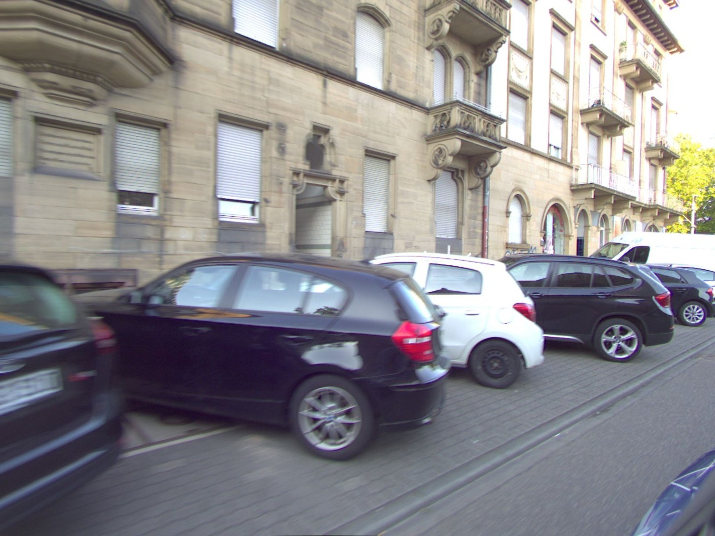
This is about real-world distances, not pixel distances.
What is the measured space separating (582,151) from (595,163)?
153cm

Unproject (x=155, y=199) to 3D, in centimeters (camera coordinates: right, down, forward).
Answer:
(-389, -127, 828)

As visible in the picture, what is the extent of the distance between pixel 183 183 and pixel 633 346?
319 inches

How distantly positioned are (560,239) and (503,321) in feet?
58.8

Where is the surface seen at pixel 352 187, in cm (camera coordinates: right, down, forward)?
(-15, -200, 1142)

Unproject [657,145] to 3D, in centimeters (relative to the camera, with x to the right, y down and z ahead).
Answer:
(1815, -715, 2811)

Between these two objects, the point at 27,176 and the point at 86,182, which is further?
the point at 86,182

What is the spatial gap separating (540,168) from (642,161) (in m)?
13.3

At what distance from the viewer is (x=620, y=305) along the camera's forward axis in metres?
6.99

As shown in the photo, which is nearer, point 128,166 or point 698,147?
point 128,166

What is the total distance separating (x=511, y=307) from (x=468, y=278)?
25.1 inches

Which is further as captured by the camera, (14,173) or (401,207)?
(401,207)

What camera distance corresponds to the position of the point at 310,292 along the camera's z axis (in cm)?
333

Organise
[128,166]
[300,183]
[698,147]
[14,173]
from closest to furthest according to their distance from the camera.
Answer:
[14,173]
[128,166]
[300,183]
[698,147]

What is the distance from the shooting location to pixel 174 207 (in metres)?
8.25

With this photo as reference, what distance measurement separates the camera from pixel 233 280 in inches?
137

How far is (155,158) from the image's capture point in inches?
324

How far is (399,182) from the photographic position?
41.5ft

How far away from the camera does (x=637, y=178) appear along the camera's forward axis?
23913mm

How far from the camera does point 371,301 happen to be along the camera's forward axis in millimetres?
3238

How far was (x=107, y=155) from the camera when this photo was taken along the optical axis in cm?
742

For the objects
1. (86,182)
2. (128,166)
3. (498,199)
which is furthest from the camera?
(498,199)

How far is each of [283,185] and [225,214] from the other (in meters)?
1.49
